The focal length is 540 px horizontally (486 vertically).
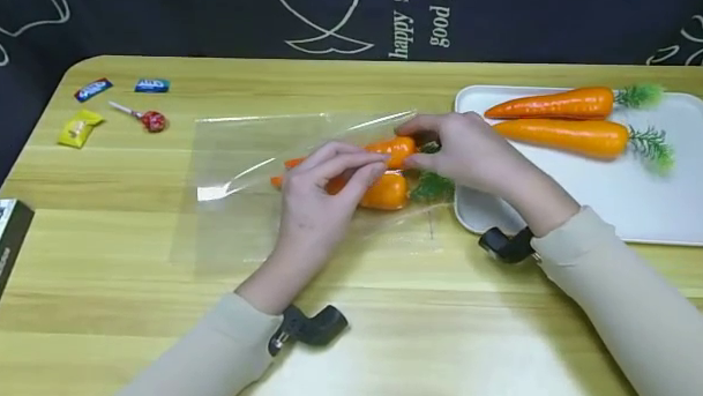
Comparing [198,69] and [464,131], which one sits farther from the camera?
[198,69]

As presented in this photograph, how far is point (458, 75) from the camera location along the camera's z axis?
2.179ft

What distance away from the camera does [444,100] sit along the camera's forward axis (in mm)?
641

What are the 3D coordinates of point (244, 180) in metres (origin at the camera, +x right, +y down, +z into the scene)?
(-0.117, -0.023, 0.609)

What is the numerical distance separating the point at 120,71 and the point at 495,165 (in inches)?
20.22

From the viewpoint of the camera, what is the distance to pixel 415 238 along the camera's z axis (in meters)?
0.569

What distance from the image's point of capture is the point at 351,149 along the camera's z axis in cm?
51.1

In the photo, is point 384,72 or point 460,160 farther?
point 384,72

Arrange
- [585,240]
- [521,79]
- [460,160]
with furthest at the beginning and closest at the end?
[521,79], [460,160], [585,240]

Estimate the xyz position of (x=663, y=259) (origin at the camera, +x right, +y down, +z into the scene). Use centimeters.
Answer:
(31.0, 6.7, 53.2)

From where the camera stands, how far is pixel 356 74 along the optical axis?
0.677 meters

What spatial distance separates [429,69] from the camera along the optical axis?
67.3 cm

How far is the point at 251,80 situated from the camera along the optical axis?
687mm

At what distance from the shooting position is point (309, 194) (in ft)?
1.601

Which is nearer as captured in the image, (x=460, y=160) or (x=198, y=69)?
(x=460, y=160)

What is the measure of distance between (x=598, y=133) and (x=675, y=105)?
0.377 feet

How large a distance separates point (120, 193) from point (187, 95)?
0.159 meters

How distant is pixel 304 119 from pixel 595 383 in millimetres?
407

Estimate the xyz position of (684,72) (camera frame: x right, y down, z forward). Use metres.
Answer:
(0.423, -0.175, 0.645)

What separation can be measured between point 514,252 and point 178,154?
0.394 meters

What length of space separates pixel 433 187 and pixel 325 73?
0.753ft

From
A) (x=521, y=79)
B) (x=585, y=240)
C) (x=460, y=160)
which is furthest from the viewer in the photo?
(x=521, y=79)

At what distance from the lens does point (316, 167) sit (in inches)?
19.47
